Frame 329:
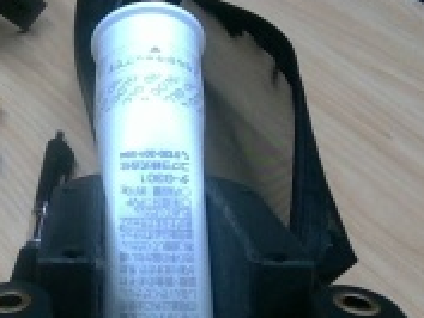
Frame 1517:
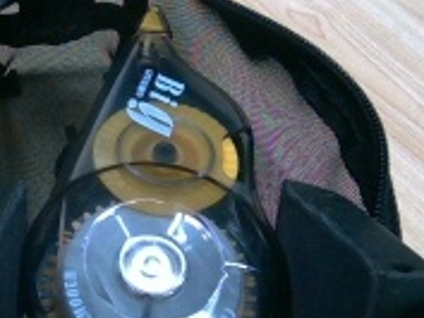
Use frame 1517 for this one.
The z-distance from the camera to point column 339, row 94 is 0.112 m.
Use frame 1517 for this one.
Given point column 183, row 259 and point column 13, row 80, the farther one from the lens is point column 13, row 80.
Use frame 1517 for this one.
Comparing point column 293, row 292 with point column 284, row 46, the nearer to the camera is point column 293, row 292.
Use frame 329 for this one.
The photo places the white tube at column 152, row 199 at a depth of 0.096 m.
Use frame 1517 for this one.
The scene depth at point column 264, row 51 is 0.126 m.
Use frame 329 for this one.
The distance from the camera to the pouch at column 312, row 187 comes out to 0.204 m.
